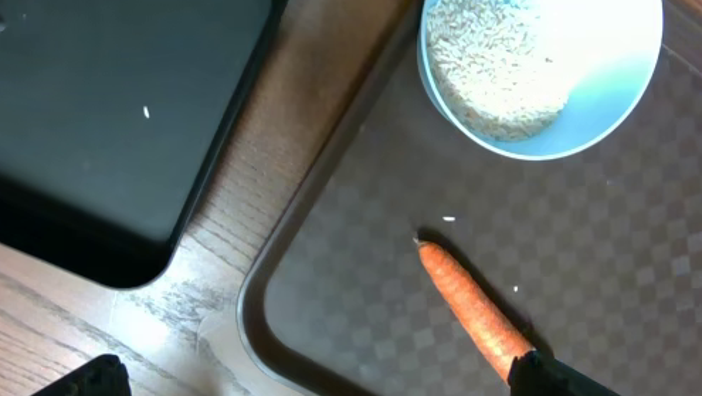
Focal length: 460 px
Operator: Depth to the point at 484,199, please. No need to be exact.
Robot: 28cm
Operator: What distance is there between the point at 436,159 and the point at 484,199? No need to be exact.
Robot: 4cm
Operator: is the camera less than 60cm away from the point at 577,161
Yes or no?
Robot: yes
